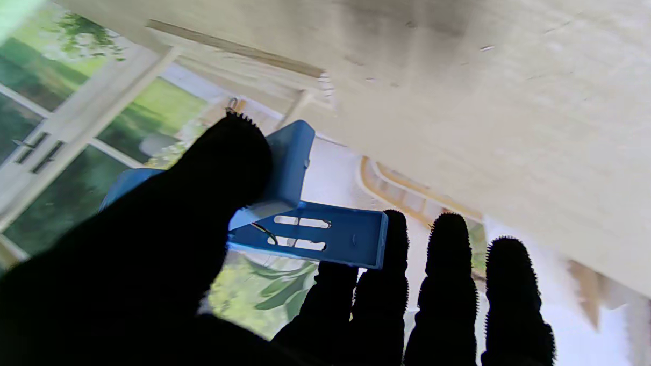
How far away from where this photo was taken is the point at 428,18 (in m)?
0.20

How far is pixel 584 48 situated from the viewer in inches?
6.38

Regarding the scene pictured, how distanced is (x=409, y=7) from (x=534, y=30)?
0.08 meters

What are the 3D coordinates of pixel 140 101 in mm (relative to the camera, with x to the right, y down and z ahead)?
(-381, -168, 623)

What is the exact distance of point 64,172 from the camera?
0.56 meters

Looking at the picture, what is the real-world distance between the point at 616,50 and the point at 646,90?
0.04 m

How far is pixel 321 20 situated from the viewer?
0.26 meters

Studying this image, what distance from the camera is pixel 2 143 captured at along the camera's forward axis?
58.3cm

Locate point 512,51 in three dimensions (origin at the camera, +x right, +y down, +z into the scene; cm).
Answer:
(12.3, -8.6, 18.7)

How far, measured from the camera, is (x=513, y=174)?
0.30 meters

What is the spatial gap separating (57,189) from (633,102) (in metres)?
0.77

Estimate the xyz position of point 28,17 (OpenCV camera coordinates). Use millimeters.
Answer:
(-661, -367, 675)

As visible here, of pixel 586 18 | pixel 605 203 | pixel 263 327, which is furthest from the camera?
pixel 263 327

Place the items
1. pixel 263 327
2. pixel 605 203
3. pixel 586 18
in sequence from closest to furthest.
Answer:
pixel 586 18, pixel 605 203, pixel 263 327

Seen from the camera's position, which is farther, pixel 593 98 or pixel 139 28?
pixel 139 28

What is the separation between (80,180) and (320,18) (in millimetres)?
550

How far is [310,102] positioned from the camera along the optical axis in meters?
0.40

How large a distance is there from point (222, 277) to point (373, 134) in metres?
0.36

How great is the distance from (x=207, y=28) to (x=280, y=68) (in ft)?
0.39

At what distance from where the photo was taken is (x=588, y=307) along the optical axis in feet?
1.53

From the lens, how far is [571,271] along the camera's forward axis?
48.1 cm

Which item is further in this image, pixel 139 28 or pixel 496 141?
pixel 139 28
